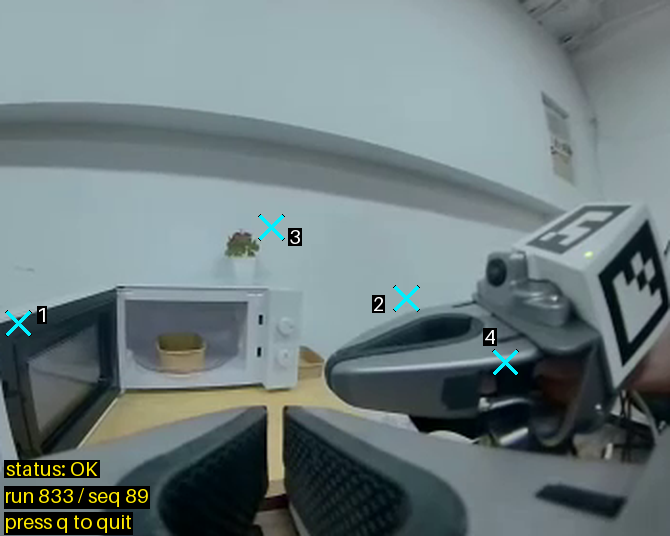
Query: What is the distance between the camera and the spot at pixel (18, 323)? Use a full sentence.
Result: By my estimate, the spot at pixel (18, 323) is 19.8 cm from the camera.
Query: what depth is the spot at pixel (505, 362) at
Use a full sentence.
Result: In this image, the depth of the spot at pixel (505, 362) is roughly 13.7 cm.
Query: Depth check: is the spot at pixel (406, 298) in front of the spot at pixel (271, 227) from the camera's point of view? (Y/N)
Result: N
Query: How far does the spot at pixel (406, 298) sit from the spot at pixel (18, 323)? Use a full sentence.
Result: distance from the spot at pixel (18, 323) to the spot at pixel (406, 298) is roughly 125.5 cm
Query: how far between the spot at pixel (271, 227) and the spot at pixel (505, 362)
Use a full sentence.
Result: The spot at pixel (505, 362) lies at a distance from the spot at pixel (271, 227) of about 92.3 cm.
